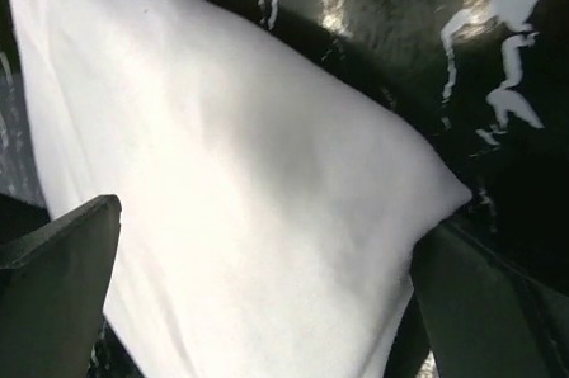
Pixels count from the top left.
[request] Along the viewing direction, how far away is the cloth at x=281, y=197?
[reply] 6.0 inches.
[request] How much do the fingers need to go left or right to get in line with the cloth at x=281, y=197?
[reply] Right by 0.3 inches.
